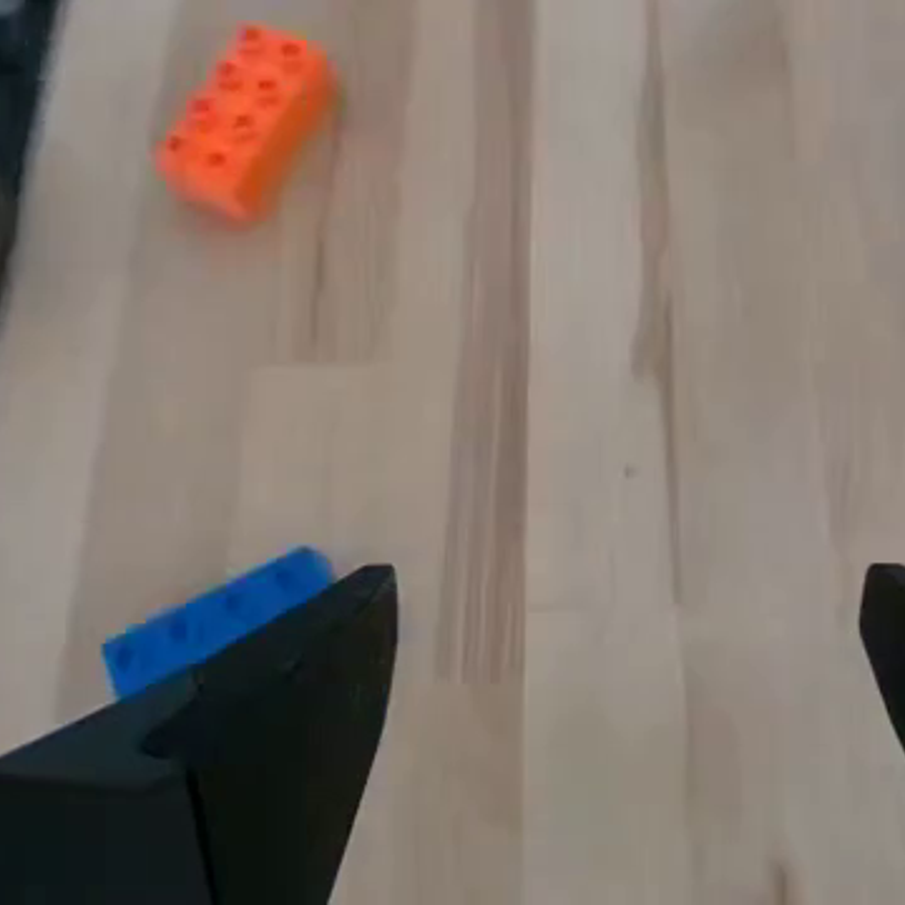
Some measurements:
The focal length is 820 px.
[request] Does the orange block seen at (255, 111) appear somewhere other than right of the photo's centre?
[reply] yes
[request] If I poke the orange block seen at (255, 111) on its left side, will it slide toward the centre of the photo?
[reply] yes
